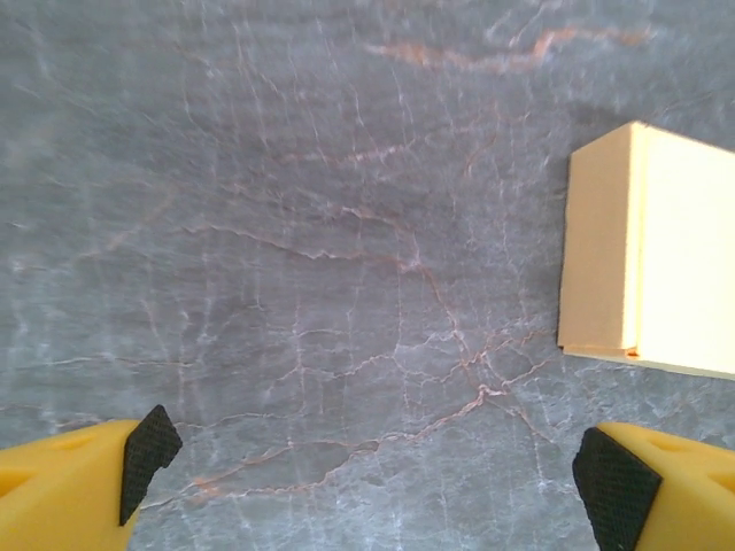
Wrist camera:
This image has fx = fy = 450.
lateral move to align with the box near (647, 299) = 11.6 cm right
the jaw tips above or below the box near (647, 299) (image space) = below
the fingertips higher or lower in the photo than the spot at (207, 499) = higher
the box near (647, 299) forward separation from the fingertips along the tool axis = 9.6 cm
